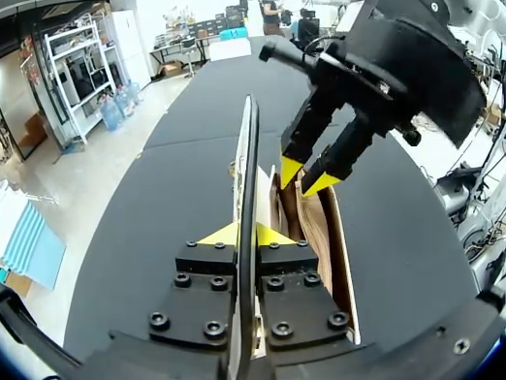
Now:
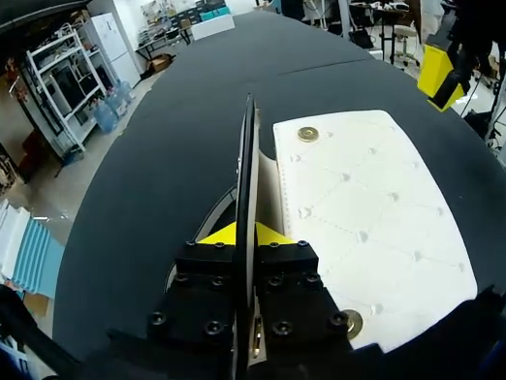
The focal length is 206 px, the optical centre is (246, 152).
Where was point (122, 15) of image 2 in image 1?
[142, 15]
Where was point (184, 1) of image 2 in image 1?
[204, 12]
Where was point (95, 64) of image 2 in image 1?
[109, 59]
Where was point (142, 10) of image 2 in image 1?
[163, 13]
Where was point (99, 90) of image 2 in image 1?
[109, 86]
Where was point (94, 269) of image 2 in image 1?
[117, 278]
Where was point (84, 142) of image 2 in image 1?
[87, 136]
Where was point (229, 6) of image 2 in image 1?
[247, 27]
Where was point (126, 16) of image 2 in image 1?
[146, 17]
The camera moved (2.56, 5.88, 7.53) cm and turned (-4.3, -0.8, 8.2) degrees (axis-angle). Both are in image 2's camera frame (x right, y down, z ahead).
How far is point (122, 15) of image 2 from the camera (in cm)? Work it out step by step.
In image 1: (142, 15)
Lens distortion: too large to triangulate
Depth by eye ≈ 362.1 cm
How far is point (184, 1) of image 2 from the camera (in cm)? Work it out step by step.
In image 1: (204, 12)
Lens distortion: too large to triangulate
Depth by eye ≈ 406.9 cm
